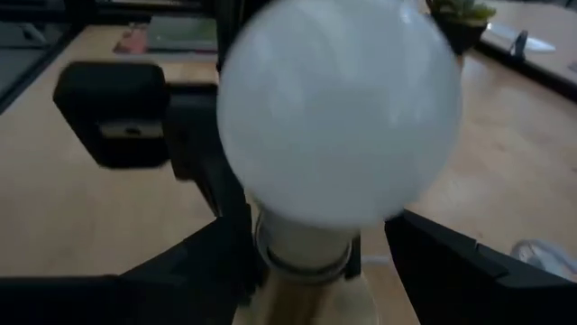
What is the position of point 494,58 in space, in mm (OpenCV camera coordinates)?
(385, -200, 551)

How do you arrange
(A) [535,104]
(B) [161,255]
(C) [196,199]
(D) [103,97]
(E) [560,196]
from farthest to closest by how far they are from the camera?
(A) [535,104], (E) [560,196], (C) [196,199], (D) [103,97], (B) [161,255]

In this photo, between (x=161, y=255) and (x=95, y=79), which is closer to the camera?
(x=161, y=255)

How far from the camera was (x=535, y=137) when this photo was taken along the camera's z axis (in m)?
0.344

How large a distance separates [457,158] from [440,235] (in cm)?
25.4

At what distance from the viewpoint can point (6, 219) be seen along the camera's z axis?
19.6 centimetres

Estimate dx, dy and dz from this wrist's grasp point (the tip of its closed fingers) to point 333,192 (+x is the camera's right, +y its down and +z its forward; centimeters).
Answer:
(-0.2, -1.3, -5.0)

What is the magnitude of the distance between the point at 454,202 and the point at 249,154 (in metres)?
0.239

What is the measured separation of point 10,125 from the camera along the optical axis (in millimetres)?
270

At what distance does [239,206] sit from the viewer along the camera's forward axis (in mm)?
104

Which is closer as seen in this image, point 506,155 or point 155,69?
point 155,69

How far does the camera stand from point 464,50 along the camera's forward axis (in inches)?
21.61

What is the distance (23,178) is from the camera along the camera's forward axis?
0.737 feet

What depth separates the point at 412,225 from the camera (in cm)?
8.7

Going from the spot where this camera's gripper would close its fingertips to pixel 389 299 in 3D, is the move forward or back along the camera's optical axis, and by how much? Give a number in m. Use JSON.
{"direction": "forward", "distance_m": 0.068}

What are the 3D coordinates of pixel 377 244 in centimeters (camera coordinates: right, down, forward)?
(6.1, 5.7, 20.8)

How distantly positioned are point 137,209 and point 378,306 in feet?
0.575

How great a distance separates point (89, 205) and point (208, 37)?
1.051 ft

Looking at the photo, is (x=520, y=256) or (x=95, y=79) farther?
(x=520, y=256)

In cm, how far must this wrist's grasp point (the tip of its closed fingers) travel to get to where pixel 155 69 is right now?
9.3

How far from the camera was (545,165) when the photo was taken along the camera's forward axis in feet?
0.988

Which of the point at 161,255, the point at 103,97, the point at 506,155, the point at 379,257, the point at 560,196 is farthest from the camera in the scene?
the point at 506,155

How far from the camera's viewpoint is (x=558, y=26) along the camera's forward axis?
848mm

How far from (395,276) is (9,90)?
1.382 ft

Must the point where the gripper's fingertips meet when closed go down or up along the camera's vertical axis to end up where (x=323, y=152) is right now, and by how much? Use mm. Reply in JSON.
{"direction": "up", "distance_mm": 21}

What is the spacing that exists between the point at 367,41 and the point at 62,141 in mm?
301

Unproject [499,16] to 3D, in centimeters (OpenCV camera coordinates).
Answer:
(63.4, -44.8, 88.6)
